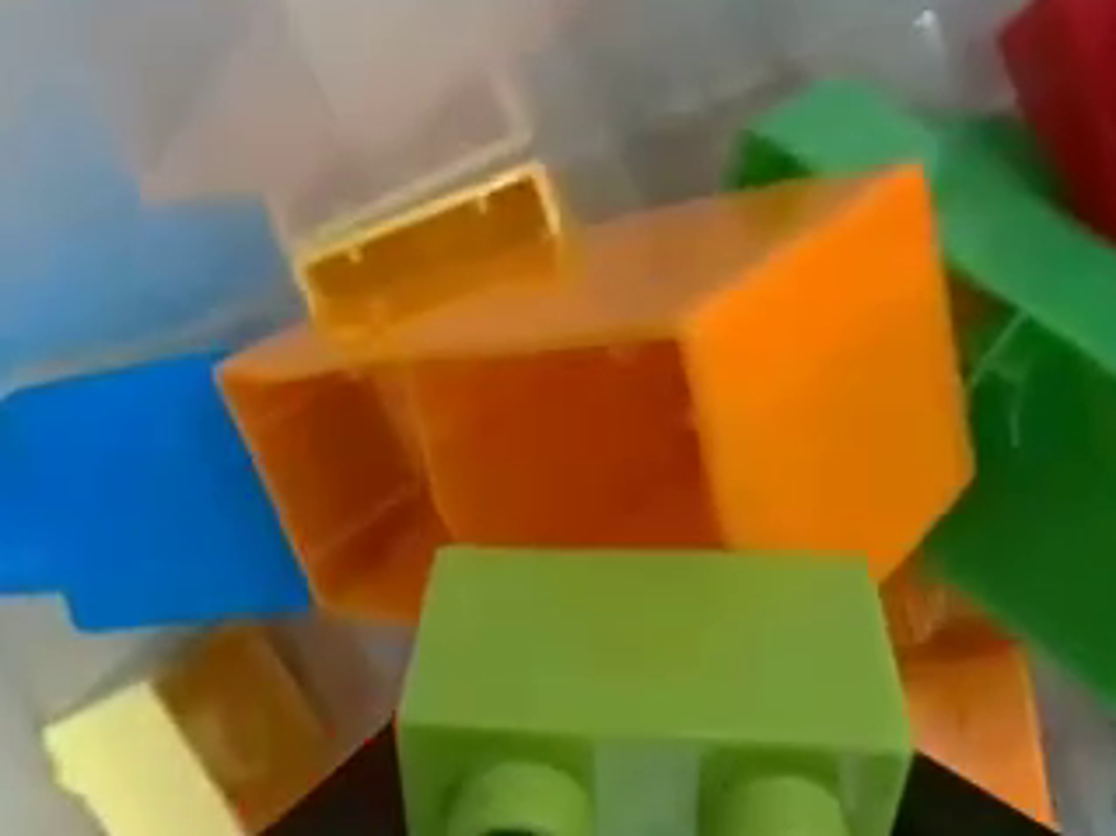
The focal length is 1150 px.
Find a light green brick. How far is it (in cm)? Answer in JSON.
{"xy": [652, 708], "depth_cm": 7.5}
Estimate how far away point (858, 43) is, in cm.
13.7
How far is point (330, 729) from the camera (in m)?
0.173
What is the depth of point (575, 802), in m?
0.075
